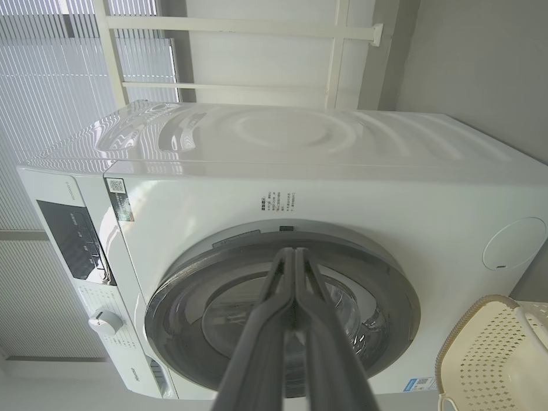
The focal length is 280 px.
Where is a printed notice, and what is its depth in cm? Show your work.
Location: (278, 200)
Endpoints: (261, 201), (295, 201)
Apparent size = 295 - 261 = 34 px
True size ≈ 4.7 cm
Depth = focal length × true size / apparent size = 280 × 4.7 / 34 = 38.7 cm
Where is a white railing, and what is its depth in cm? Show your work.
Location: (337, 31)
Endpoints: (103, 54), (342, 54)
Apparent size = 342 - 103 = 239 px
True size ≈ 80.9 cm
Depth = focal length × true size / apparent size = 280 × 80.9 / 239 = 94.8 cm
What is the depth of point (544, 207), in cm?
40.7
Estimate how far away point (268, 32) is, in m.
0.969
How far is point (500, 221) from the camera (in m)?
0.419
